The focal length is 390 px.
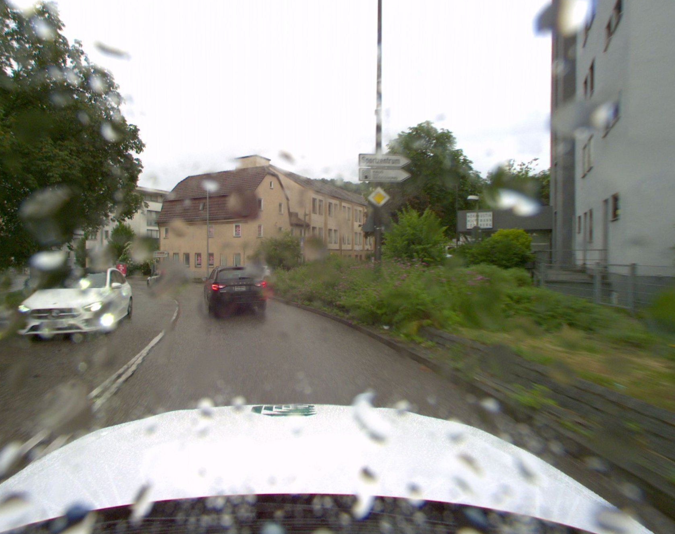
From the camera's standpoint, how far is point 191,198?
4160 centimetres

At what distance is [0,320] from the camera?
8.82m

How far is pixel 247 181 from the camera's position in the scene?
40191 mm

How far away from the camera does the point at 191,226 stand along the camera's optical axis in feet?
134

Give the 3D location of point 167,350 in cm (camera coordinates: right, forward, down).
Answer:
(-293, 633, 141)

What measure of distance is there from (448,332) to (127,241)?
2187 inches

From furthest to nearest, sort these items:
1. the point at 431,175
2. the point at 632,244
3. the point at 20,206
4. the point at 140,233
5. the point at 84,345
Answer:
the point at 140,233 > the point at 431,175 > the point at 20,206 > the point at 632,244 > the point at 84,345

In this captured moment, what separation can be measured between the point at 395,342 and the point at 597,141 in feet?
42.5

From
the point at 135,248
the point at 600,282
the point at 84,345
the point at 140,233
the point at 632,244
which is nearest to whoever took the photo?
the point at 84,345

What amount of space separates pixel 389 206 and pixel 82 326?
22.2 metres

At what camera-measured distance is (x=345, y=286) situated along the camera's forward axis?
9962 mm

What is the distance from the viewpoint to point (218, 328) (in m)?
8.57

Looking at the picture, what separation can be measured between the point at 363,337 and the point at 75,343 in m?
6.11

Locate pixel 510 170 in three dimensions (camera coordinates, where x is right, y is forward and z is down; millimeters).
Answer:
(22508, 56088, -12877)

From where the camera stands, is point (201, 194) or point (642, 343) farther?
point (201, 194)

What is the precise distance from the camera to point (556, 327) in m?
6.56

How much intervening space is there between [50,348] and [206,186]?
125 ft

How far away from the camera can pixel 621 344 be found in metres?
5.65

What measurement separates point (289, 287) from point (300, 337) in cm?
858

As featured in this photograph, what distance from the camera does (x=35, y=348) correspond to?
722cm

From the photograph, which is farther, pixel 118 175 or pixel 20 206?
pixel 20 206

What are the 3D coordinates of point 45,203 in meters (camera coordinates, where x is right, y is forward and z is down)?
(-16.19, 19.20, -3.46)

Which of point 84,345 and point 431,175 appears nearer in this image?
point 84,345
